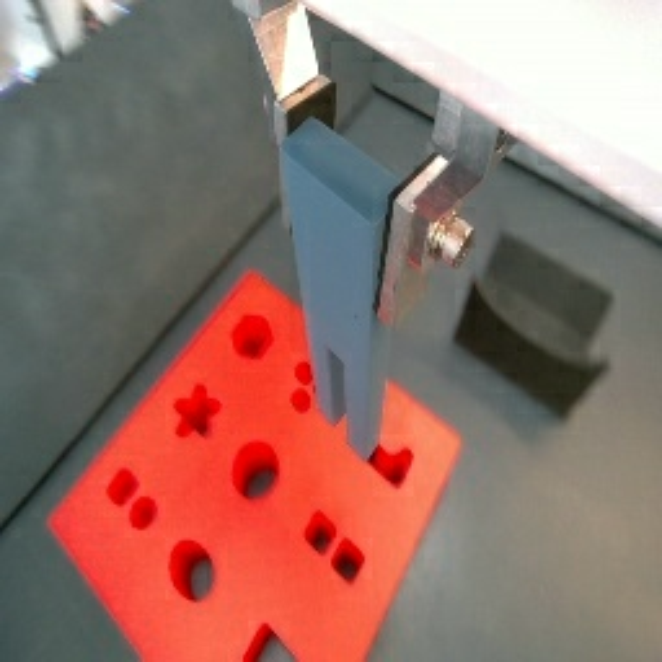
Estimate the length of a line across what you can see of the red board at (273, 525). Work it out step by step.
Real size ≈ 22.9 cm
Opposite edges: (134, 414), (384, 615)
Apparent size = sqrt((384 - 134)^2 + (615 - 414)^2) = 321 px
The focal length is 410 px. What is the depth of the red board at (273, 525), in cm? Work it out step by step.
Depth = focal length * real size / apparent size = 410 * 22.9 / 321 = 29.2 cm
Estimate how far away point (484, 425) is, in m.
0.38
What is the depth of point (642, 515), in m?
0.34
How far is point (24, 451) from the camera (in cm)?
35.3
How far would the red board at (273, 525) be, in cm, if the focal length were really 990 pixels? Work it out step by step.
Depth = focal length * real size / apparent size = 990 * 22.9 / 321 = 70.6 cm
